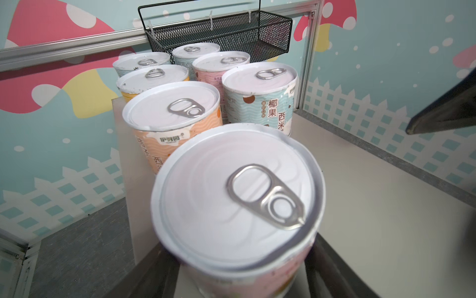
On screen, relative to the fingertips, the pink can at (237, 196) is higher.
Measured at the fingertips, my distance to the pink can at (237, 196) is 0.040 m.
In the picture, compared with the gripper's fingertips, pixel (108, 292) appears lower.
